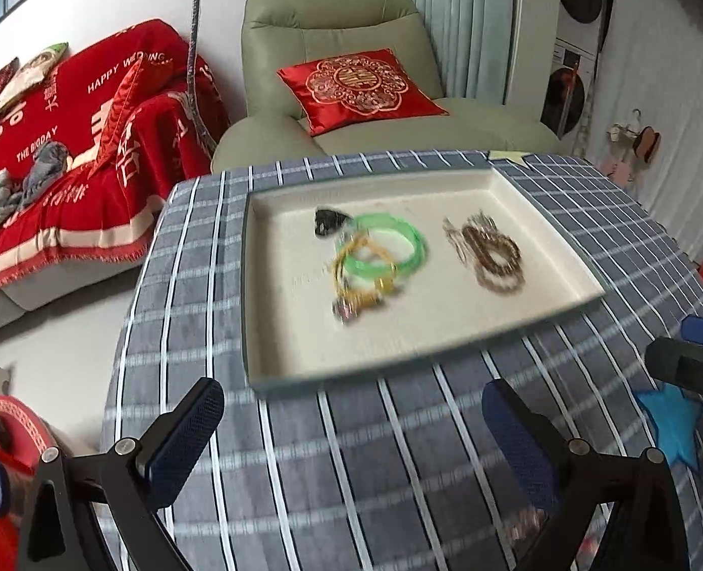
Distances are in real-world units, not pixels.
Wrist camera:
**For the log: distance between the spot at (595,397) and the spot at (550,212)?**
251 mm

**Who's closer to the camera, the spot at (134,122) or the spot at (550,212)?**
the spot at (550,212)

**Which is nearest the camera out of the spot at (444,180) and the spot at (595,397)?**
the spot at (595,397)

